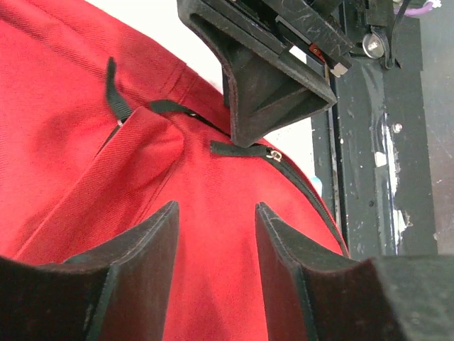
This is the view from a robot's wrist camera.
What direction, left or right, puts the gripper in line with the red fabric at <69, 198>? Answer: left
